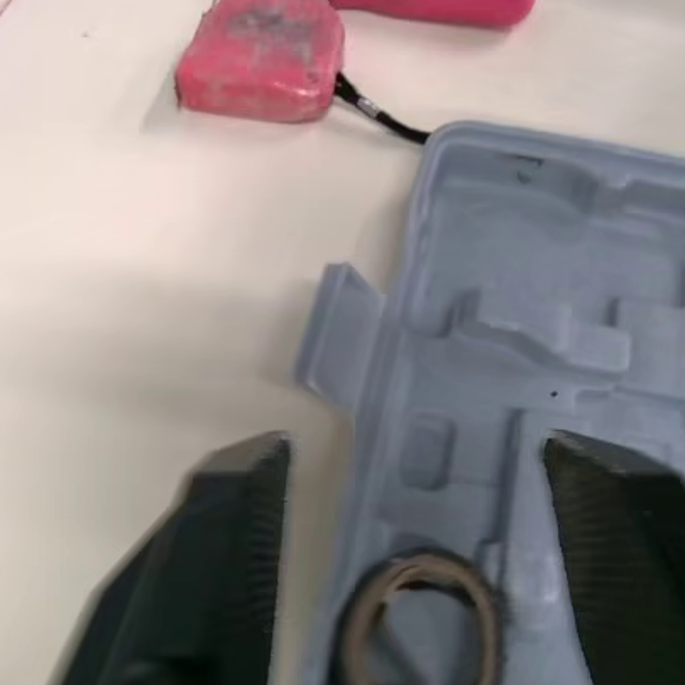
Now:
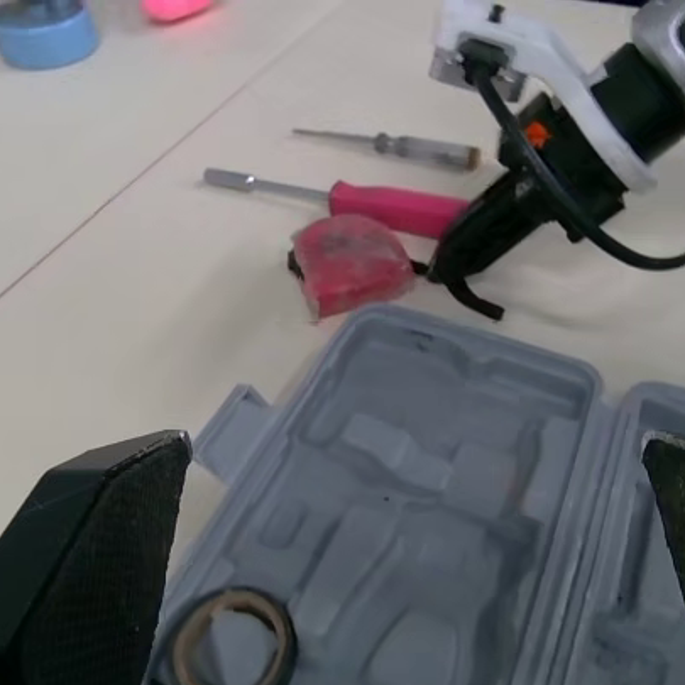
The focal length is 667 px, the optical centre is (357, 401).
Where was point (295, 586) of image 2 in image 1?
[479, 536]
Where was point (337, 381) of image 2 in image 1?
[432, 239]
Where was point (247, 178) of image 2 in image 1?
out of view
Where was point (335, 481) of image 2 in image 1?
[479, 379]
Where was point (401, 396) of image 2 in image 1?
[522, 249]
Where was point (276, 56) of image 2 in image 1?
out of view
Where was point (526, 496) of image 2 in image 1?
out of view
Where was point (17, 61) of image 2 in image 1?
out of view
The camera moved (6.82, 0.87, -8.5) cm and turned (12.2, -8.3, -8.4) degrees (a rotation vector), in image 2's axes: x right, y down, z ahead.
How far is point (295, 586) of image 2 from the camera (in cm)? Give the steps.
In image 1: (479, 536)
Lens distortion: small
Corrected for the turn = (479, 536) rotated by (-12.2, 8.3, 8.4) degrees = (561, 728)
Parallax in x = 561 - 295 = 266 px
Pixels from centre = 561 - 357 = 204 px
Depth = (focal length × move right - pixels from centre × move ahead) / parallax = (667 × 6.82 - 204 × (-8.5)) / 266 = (4548.94 - (-1734)) / 266 = 6282.94 / 266 = 23.6 cm
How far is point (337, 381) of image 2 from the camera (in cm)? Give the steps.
In image 1: (432, 239)
Lens distortion: small
Corrected for the turn = (432, 239) rotated by (-12.2, 8.3, 8.4) degrees = (542, 401)
Parallax in x = 542 - 337 = 205 px
Pixels from centre = 542 - 357 = 185 px
Depth = (focal length × move right - pixels from centre × move ahead) / parallax = (667 × 6.82 - 185 × (-8.5)) / 205 = (4548.94 - (-1572.5)) / 205 = 6121.44 / 205 = 29.9 cm
